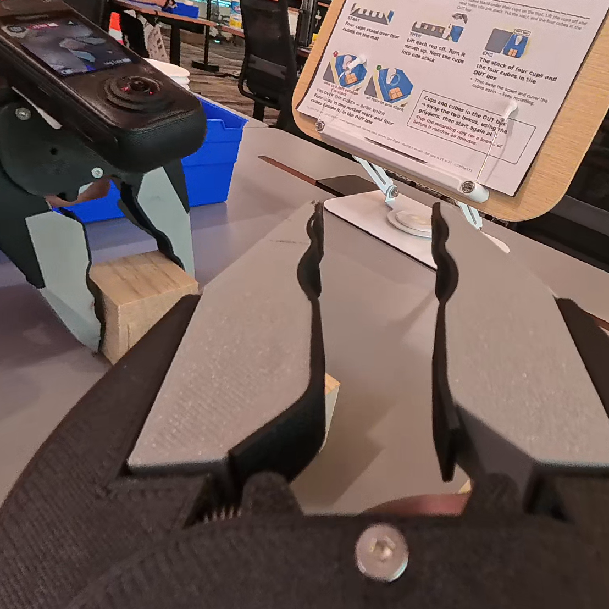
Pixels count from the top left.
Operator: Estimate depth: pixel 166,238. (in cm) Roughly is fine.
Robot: 31 cm
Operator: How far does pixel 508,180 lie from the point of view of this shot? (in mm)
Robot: 375 mm
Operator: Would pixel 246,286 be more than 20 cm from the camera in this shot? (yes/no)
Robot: No
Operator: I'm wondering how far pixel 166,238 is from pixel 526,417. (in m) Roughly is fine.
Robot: 0.27 m
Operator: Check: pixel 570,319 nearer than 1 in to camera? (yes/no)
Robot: No
